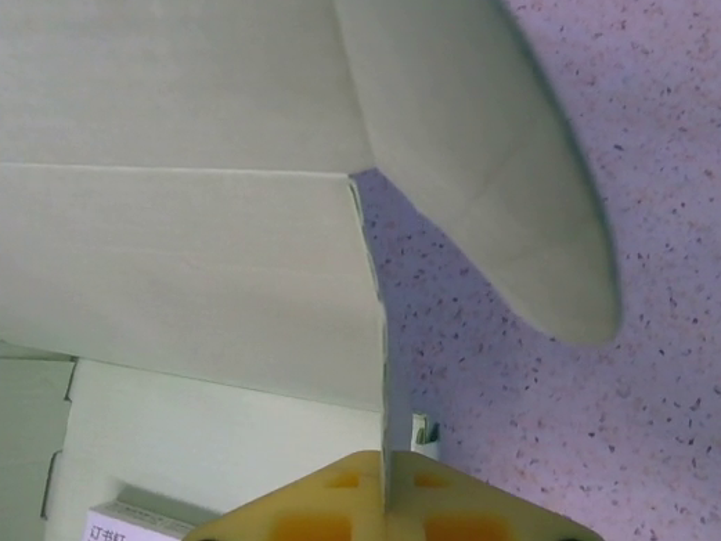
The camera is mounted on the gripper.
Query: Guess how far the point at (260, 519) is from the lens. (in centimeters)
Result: 6.9 cm
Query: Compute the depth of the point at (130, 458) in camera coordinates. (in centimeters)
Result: 21.1 cm
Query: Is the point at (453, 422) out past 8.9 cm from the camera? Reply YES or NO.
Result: YES
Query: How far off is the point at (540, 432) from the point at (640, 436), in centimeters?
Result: 3.7 cm
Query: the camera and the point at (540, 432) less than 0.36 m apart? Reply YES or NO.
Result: YES
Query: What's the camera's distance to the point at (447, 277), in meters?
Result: 0.233 m
